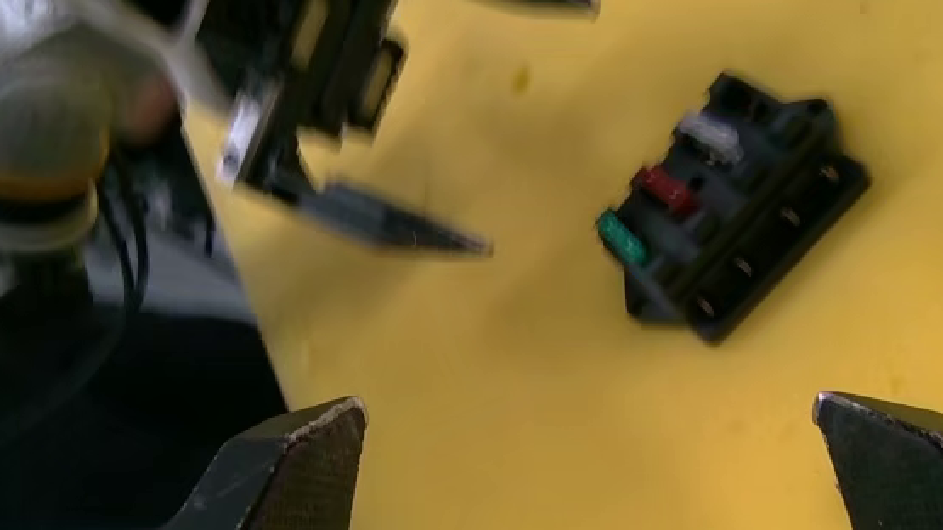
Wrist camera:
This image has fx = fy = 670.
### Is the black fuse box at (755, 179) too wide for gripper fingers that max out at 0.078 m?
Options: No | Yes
No

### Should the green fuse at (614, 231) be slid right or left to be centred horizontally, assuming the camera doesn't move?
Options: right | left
left

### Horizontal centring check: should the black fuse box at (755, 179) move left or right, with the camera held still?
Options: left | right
left

